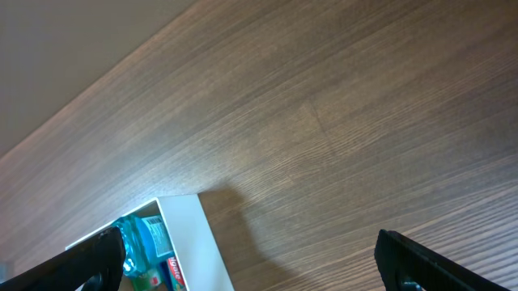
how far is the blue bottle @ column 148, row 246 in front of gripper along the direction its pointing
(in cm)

18.2 cm

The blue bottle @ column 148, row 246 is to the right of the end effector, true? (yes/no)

no

